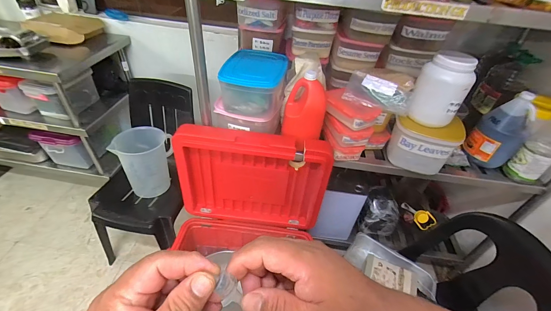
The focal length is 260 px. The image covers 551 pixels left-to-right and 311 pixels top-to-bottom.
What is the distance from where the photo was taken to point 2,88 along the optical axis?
3.996 feet

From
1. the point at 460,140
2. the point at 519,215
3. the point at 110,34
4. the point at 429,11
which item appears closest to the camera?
the point at 429,11

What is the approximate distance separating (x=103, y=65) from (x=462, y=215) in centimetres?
186.2

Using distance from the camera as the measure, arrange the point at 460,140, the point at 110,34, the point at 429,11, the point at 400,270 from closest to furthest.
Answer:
the point at 429,11
the point at 460,140
the point at 400,270
the point at 110,34

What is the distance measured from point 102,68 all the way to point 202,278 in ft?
5.283

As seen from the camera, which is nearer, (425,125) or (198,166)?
(425,125)

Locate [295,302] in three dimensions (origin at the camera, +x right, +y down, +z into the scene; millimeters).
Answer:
(16, 112, 200)

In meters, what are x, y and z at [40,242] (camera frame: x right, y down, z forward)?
(-1.293, 0.477, 1.438)

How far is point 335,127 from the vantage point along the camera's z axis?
3.131ft

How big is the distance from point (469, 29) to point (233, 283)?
1759mm

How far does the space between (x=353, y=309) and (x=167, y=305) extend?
0.130m

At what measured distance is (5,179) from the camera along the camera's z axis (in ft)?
5.434

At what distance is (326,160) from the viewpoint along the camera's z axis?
0.902 m

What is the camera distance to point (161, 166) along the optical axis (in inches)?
45.94

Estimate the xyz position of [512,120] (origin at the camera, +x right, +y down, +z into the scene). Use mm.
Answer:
(834, -123, 921)

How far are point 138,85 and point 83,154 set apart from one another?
59.1 cm

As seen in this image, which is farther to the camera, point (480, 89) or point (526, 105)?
point (480, 89)

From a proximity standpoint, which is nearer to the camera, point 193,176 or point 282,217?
point 193,176

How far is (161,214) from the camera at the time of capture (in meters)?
1.355

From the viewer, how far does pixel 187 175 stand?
1023mm

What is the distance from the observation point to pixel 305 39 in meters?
1.058

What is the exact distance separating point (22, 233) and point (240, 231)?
1.281 m

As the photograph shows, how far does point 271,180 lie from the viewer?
104.4 centimetres
